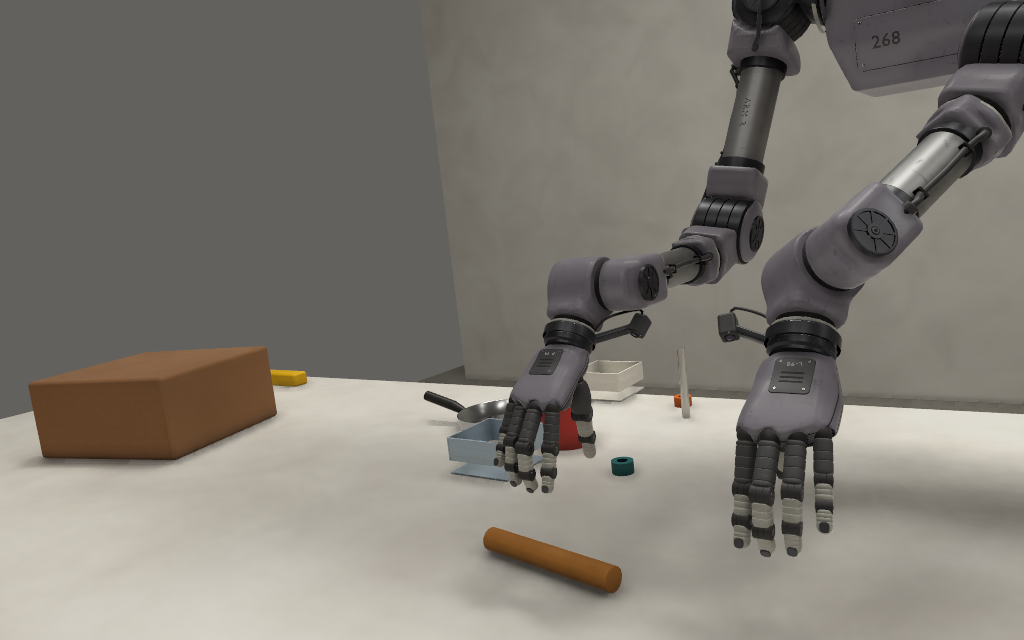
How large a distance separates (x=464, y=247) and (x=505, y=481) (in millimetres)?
4753

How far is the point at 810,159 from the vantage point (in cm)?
429.4

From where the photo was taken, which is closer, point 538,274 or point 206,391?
point 206,391

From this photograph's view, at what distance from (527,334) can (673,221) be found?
4.784 feet

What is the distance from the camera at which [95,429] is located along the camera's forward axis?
162.5 cm

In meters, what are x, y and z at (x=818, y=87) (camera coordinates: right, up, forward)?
(1.727, 1.310, 4.203)

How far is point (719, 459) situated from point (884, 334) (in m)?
3.51

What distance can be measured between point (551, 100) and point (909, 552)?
15.469ft

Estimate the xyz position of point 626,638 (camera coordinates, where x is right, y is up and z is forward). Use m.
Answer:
(0.114, -0.316, 0.741)

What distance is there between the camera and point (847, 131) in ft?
13.64

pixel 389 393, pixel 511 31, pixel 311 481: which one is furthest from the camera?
pixel 511 31

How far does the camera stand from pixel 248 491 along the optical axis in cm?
131.6

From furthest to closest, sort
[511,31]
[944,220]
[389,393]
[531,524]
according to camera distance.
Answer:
1. [511,31]
2. [944,220]
3. [389,393]
4. [531,524]

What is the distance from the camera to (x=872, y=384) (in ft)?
14.15

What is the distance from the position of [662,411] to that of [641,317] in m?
0.68

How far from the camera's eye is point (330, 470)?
138.2 centimetres

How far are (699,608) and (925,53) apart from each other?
2.549 ft

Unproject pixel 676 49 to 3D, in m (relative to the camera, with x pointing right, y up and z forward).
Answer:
(1.021, 1.679, 4.631)

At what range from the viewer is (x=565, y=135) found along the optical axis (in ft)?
17.02

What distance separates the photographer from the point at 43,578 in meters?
1.04

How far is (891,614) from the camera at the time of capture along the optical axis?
73.1 cm

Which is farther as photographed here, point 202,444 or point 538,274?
point 538,274

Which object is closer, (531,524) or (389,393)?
(531,524)
